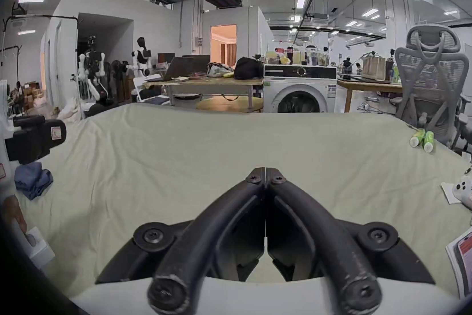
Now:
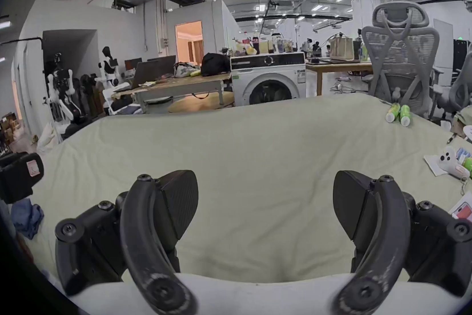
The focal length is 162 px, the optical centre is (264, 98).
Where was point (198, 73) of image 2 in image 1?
[231, 75]
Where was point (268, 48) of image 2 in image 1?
[301, 60]
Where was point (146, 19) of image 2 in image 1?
[182, 16]
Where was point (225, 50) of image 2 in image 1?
[258, 56]
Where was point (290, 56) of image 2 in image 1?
[322, 70]
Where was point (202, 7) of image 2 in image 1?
[238, 11]
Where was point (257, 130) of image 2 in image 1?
[284, 137]
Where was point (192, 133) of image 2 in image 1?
[220, 132]
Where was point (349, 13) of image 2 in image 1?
[383, 32]
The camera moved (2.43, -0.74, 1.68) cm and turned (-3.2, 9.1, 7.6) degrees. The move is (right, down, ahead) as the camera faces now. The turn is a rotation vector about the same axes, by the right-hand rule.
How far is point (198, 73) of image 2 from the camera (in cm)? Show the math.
In image 1: (231, 75)
Lens distortion: small
Corrected for the turn = (231, 75) rotated by (3.2, -9.1, -7.6) degrees = (199, 71)
Shift in y = 71 - 73 = -2 px, too small to triangulate
Depth by eye ~ 122.9 cm
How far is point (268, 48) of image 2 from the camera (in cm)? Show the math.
In image 1: (301, 60)
Lens distortion: small
Corrected for the turn = (301, 60) rotated by (3.2, -9.1, -7.6) degrees = (269, 48)
Shift in x = 269 - 268 = 1 px, too small to triangulate
Depth by eye ~ 136.3 cm
